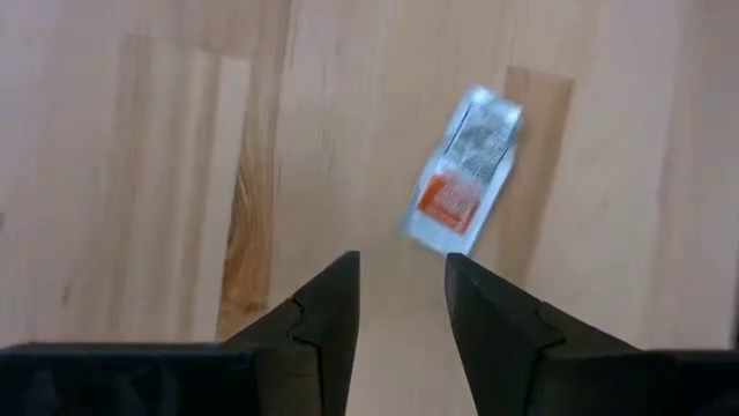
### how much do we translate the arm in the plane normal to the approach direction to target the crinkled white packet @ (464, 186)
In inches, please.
right by 1.0, up by 0.6

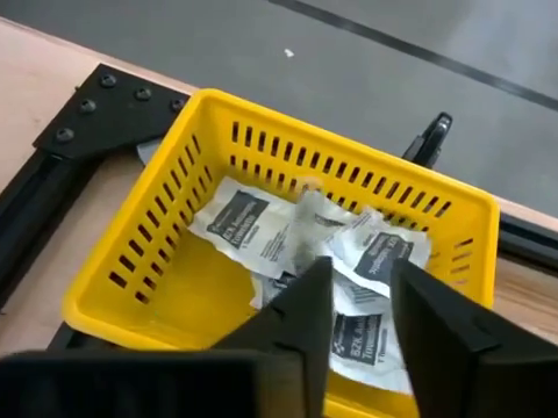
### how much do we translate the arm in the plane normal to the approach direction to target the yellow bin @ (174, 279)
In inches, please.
left by 3.3, down by 1.5

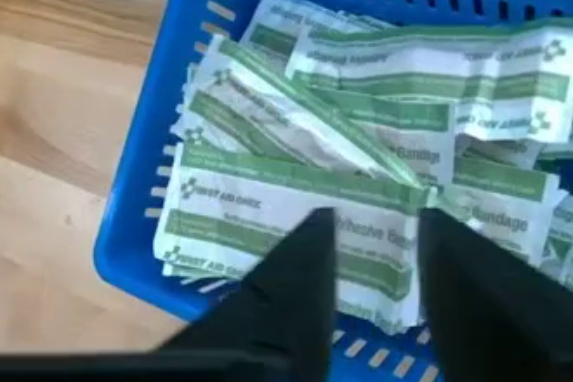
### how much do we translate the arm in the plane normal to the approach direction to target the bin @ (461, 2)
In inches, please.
right by 1.0, up by 1.4

